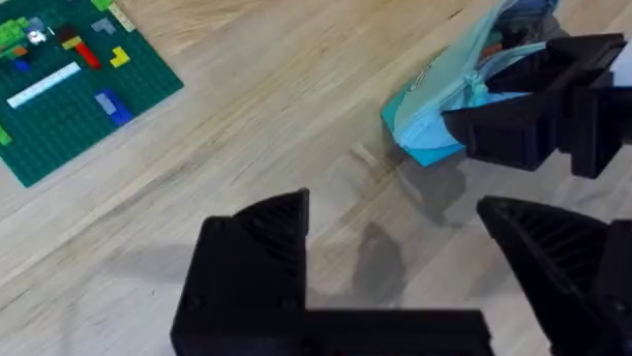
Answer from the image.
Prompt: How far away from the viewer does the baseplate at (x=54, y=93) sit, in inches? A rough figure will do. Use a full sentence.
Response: Relative to the camera, the baseplate at (x=54, y=93) sits at a depth of 13 in.

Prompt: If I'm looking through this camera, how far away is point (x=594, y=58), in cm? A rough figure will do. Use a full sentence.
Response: Seen from the camera, point (x=594, y=58) lies at a depth of 25 cm.

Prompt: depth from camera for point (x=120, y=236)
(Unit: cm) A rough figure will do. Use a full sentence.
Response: Point (x=120, y=236) sits 32 cm from the camera.

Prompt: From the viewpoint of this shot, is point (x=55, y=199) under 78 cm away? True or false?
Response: true

